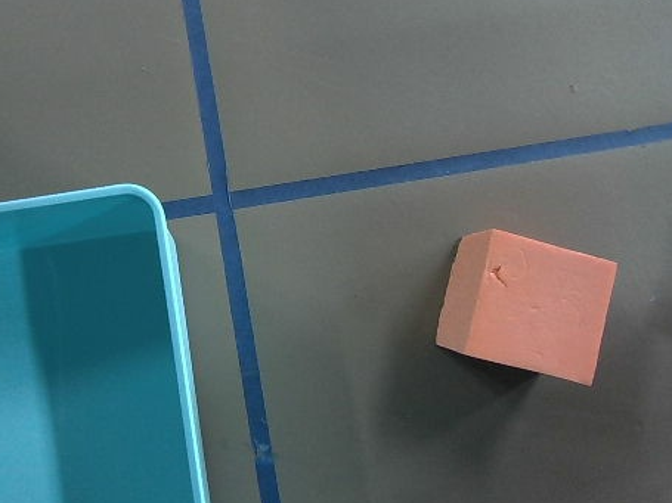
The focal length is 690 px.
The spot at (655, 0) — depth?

403 millimeters.

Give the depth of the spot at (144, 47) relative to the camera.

368 millimeters.

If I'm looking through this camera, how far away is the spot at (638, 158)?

399 millimeters.

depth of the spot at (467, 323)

329 millimeters.

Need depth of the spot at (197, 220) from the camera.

369 millimeters.

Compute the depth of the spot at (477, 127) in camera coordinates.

389 millimeters.

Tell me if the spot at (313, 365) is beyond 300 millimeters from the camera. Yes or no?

Yes.

